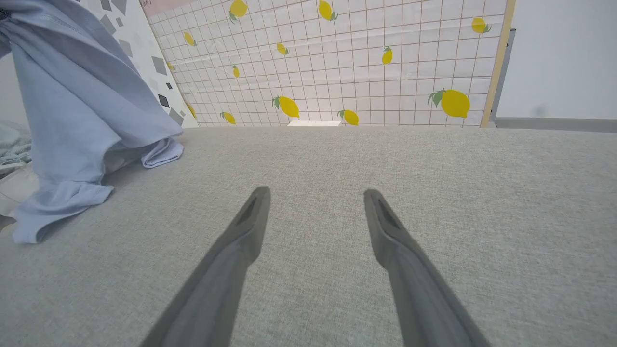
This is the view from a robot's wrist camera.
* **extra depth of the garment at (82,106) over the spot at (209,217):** 6.8 cm
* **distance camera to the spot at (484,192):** 19.1 cm
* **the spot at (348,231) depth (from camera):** 17.6 cm
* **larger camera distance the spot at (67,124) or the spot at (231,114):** the spot at (231,114)
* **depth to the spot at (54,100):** 26.8 cm
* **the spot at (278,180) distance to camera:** 24.8 cm
